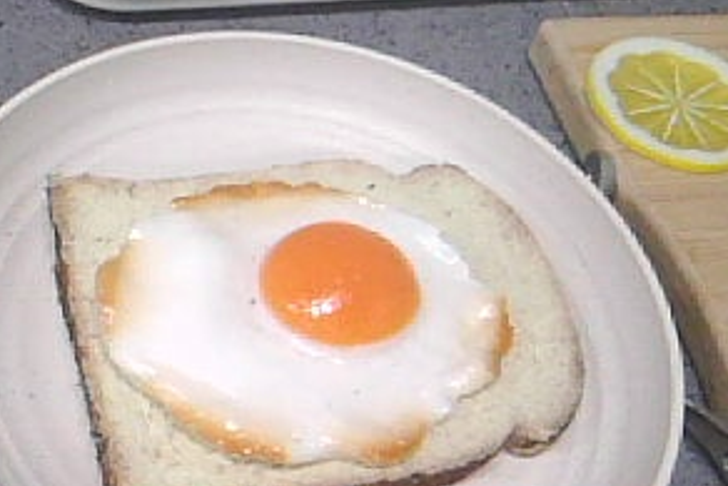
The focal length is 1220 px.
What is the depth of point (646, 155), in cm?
38.0
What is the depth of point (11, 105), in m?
0.34
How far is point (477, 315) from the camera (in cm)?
32.0
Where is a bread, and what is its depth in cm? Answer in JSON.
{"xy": [158, 469], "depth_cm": 28.5}
